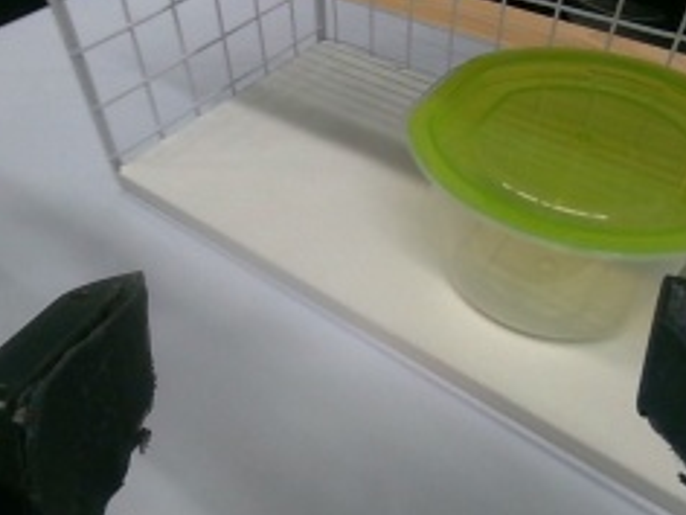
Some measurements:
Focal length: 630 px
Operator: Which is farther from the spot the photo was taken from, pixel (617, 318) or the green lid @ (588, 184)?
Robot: Pixel (617, 318)
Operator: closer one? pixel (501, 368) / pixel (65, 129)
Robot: Pixel (501, 368)
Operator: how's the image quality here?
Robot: A bit soft and grainy, but usable.
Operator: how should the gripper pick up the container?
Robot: Grip it gently around the sides and keep it level, without squeezing hard enough to deform it or pop the lid.
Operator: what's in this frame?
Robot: A clear round container with a green lid sits on a white shelf with wire mesh sides, with dark gripper fingers at the left and right edges.
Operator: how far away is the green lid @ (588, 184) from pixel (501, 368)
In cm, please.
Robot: Approx. 7 cm
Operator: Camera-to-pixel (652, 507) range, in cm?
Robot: Approx. 19 cm
